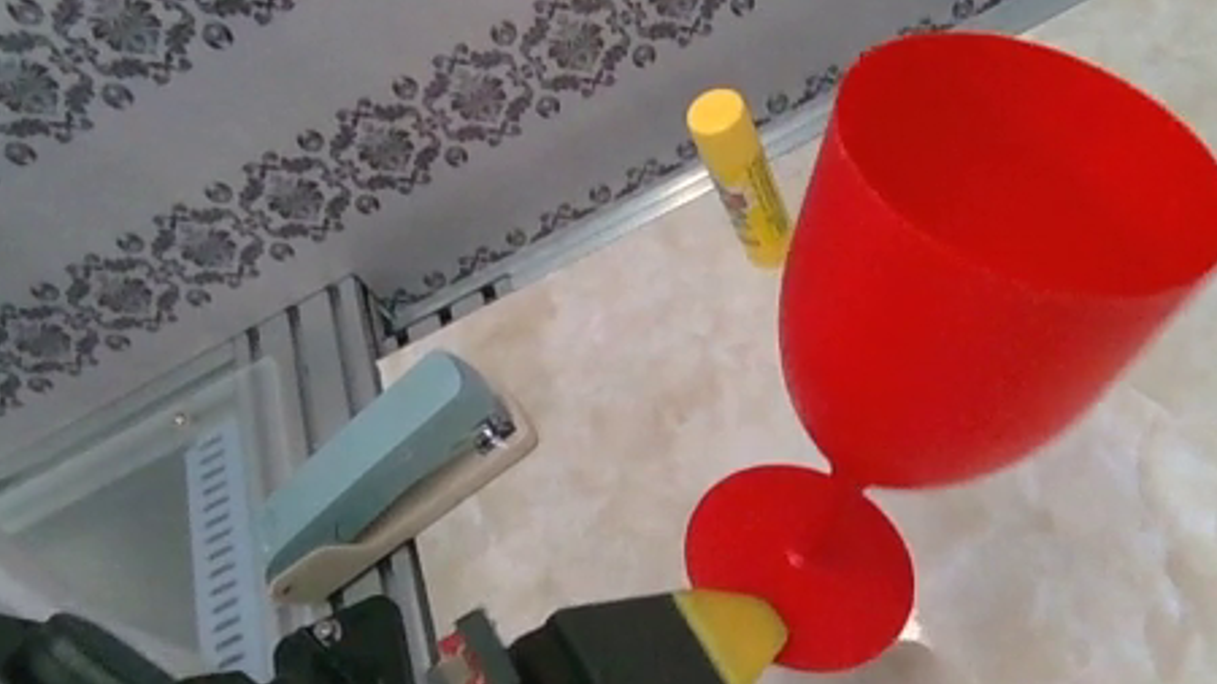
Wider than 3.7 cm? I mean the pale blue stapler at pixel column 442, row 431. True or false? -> true
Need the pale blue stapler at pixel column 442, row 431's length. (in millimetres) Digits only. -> 137
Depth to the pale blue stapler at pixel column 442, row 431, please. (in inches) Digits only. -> 19.9
